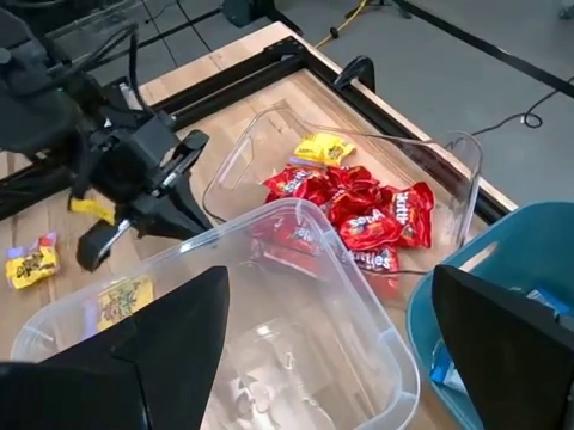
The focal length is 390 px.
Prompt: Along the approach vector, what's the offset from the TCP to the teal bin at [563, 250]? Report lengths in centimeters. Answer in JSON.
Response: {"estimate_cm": 20.3}

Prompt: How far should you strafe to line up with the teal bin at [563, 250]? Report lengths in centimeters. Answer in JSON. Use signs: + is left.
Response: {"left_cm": -21.6}

